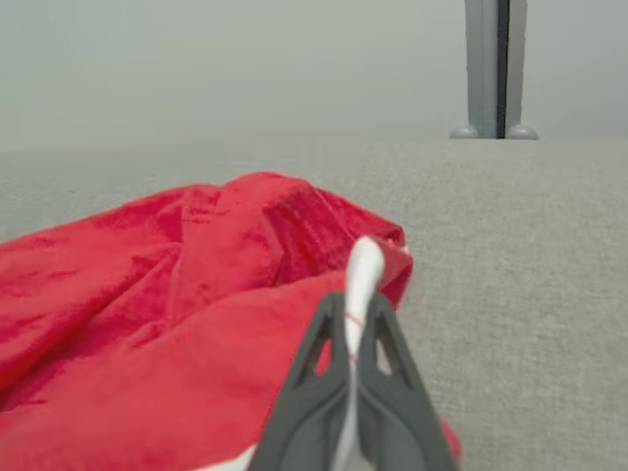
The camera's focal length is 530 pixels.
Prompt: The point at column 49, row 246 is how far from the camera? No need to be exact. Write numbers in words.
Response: twenty-nine centimetres

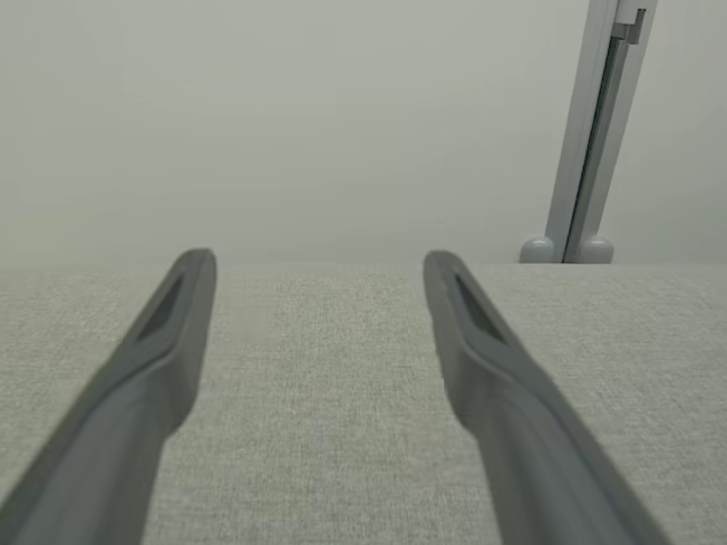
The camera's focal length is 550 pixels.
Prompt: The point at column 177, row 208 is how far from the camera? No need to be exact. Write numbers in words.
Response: sixty-six centimetres

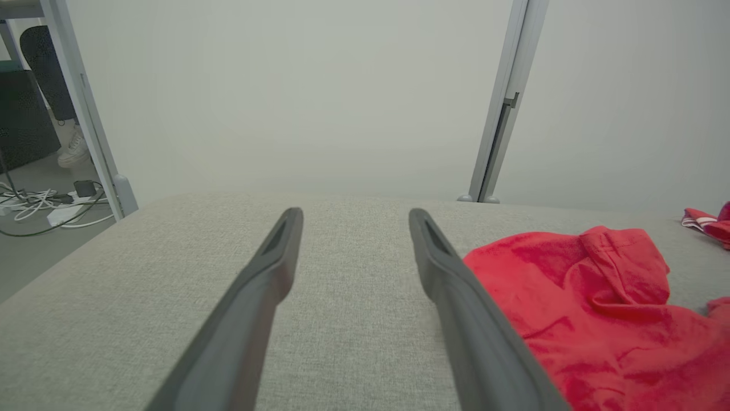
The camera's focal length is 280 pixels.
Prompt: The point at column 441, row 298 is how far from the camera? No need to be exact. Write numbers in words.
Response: eight centimetres

